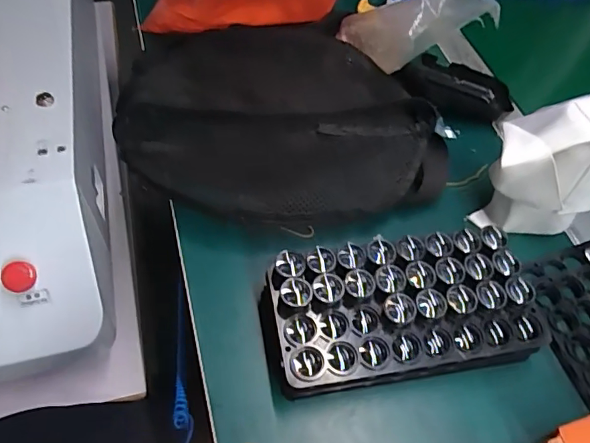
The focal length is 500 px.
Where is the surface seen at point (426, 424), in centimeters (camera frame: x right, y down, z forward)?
(9.7, 15.0, 36.7)

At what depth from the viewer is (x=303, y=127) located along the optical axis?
1.514 feet

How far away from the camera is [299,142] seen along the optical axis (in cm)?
45.7

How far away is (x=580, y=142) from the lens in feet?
1.222

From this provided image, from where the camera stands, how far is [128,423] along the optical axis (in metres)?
0.546

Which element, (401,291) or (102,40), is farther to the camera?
(102,40)

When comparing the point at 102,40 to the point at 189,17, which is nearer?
the point at 189,17

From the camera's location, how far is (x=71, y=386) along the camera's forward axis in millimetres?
563

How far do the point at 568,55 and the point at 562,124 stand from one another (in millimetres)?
741

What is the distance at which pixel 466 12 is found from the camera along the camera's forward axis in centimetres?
48.1

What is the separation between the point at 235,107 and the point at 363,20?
0.584ft

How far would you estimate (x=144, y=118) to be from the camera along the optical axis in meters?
0.461

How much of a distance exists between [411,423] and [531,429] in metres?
0.087

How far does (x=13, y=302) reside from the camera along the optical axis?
479 mm

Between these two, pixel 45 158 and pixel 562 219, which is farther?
pixel 45 158

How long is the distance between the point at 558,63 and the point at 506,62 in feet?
0.321

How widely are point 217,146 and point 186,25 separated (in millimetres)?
147

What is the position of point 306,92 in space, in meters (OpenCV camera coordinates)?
(0.011, -0.124, 0.477)

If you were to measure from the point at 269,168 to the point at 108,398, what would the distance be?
33.1cm

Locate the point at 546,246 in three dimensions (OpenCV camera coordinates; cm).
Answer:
(22.9, 2.3, 45.2)

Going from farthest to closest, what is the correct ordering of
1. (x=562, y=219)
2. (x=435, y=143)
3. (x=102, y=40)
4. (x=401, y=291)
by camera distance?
(x=102, y=40), (x=435, y=143), (x=562, y=219), (x=401, y=291)

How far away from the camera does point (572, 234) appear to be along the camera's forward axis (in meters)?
0.457

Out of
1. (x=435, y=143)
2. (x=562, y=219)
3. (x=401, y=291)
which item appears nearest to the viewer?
(x=401, y=291)
